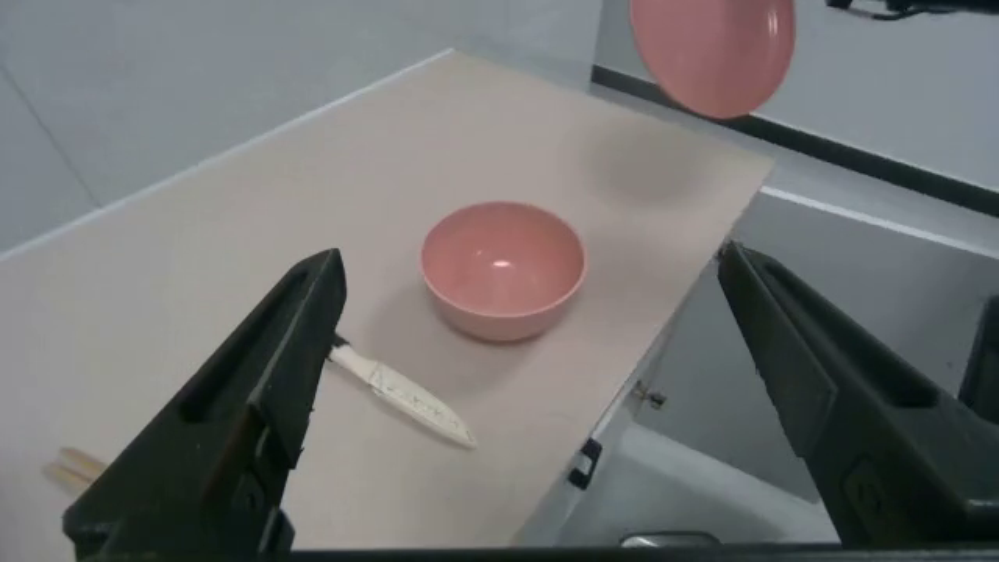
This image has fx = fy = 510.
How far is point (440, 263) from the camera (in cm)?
46.8
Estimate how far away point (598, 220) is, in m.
0.605
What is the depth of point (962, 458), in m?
0.068
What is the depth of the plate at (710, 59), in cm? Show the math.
Real span ≈ 12.4 cm
Endpoints: (642, 59), (790, 59)
Span in pixels = 790 - 642 = 148 px
Distance from the camera = focal length · real span / span in pixels = 510 · 12.4 / 148 = 42.7 cm
